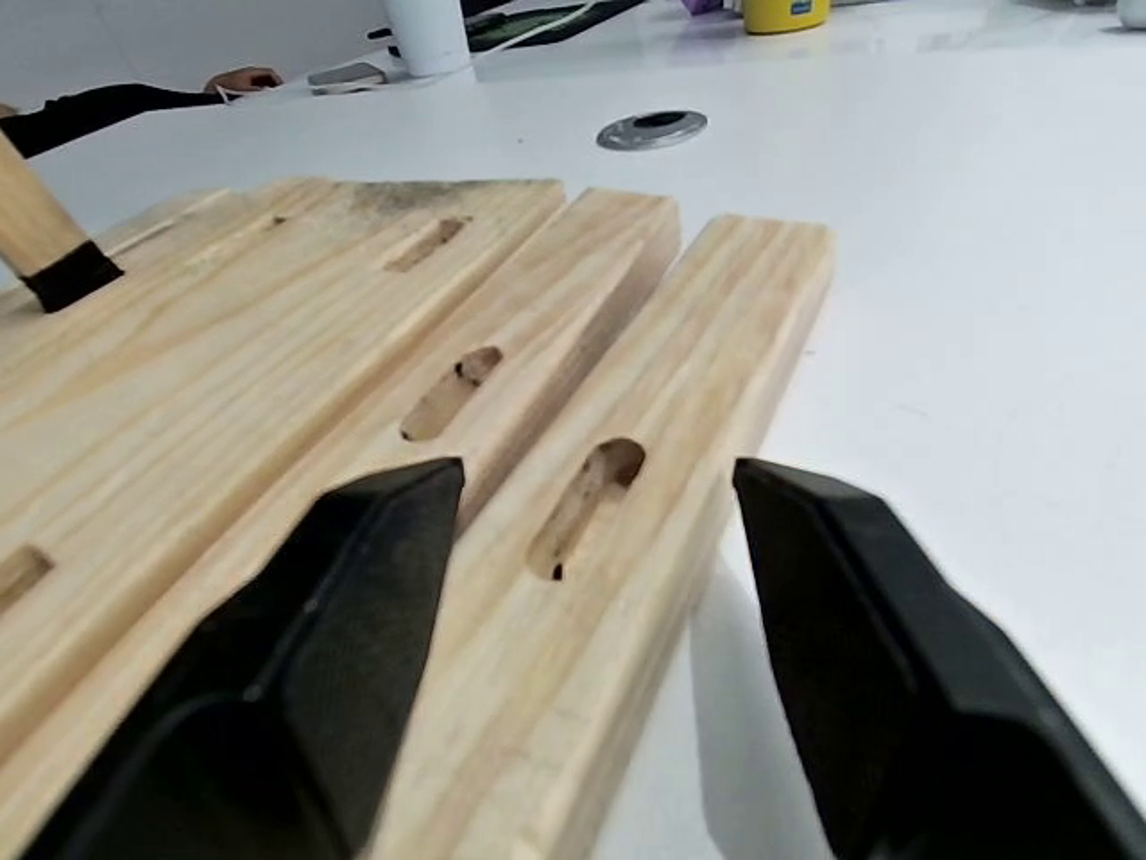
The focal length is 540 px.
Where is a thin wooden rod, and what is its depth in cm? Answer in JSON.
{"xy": [33, 215], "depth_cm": 17.7}
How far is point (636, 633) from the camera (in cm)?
7.6
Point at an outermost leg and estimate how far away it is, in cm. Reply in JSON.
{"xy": [681, 414], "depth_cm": 10.5}
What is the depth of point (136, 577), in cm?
9.3
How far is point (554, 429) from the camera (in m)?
0.109
